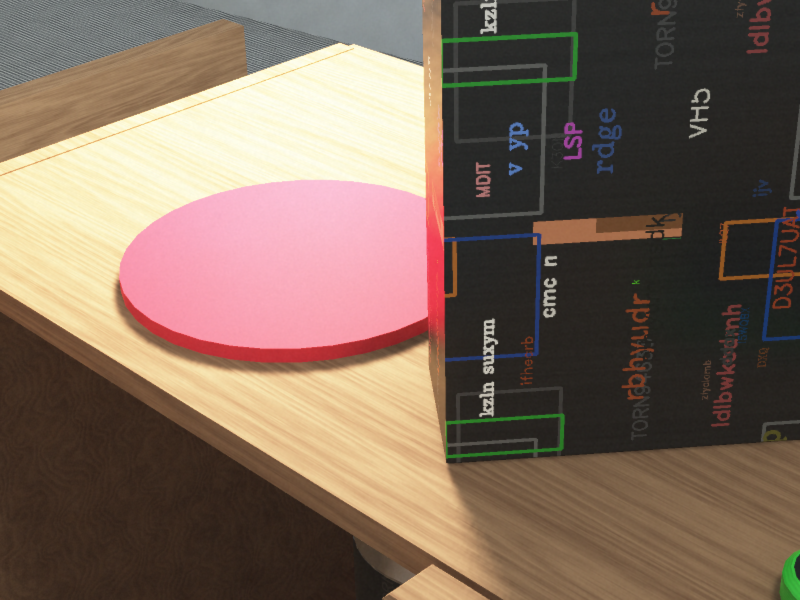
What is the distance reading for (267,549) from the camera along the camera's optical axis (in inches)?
24.15

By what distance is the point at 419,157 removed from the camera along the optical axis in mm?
464

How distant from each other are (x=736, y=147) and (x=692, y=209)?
0.050 ft

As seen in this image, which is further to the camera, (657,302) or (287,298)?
(287,298)

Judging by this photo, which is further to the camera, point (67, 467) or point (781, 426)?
point (67, 467)

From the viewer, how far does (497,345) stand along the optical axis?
309 millimetres

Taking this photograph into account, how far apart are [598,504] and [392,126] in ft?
0.681

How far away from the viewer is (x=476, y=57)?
27.7 cm

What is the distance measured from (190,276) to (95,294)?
0.084ft

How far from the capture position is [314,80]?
0.524 meters

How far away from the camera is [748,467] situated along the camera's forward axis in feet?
1.048

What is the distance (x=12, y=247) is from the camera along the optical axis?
1.371ft

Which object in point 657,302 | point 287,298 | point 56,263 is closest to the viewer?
point 657,302

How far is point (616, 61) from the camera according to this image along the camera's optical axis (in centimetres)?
28.0

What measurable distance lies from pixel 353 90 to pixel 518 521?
0.244m

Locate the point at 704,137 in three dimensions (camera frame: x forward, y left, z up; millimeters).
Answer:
(289, -59, 32)

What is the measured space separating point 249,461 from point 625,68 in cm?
12.3

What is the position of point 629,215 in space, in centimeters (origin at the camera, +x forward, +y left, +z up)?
(29.6, -4.6, 1.7)

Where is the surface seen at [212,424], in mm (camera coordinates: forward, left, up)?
(341, 43, -29)

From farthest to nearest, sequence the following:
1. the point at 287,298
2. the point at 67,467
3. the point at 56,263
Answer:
the point at 67,467 → the point at 56,263 → the point at 287,298

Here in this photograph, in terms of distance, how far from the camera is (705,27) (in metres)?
0.278

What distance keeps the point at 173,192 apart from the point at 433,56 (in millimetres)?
172
